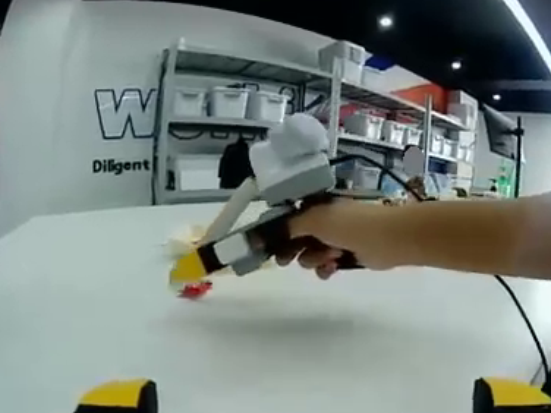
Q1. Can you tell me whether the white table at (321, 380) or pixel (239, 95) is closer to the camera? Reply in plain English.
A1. The white table at (321, 380) sits closer.

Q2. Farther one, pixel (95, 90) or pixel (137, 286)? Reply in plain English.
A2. Pixel (95, 90) is deeper.

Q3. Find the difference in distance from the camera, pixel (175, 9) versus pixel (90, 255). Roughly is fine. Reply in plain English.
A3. Close to 2.0 m.

